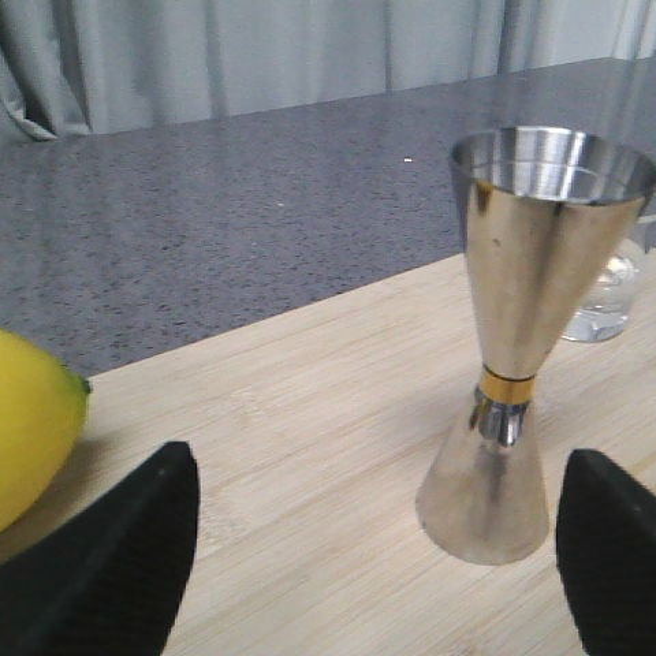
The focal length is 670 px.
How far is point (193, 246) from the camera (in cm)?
38.7
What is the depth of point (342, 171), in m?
0.496
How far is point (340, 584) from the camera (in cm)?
18.7
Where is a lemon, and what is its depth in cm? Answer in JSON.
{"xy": [17, 406], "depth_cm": 17.1}
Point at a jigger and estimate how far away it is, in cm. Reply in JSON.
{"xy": [524, 242], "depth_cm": 14.0}
